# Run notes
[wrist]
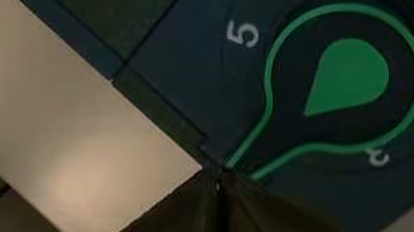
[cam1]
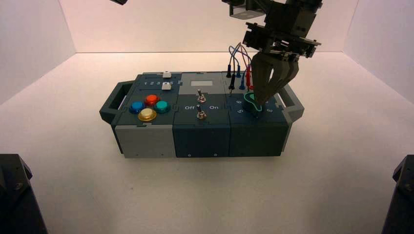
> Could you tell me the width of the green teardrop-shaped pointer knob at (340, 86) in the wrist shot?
1.9 centimetres
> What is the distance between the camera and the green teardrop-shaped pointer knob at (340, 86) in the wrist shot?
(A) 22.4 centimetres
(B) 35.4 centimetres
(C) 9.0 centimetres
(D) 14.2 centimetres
(D) 14.2 centimetres
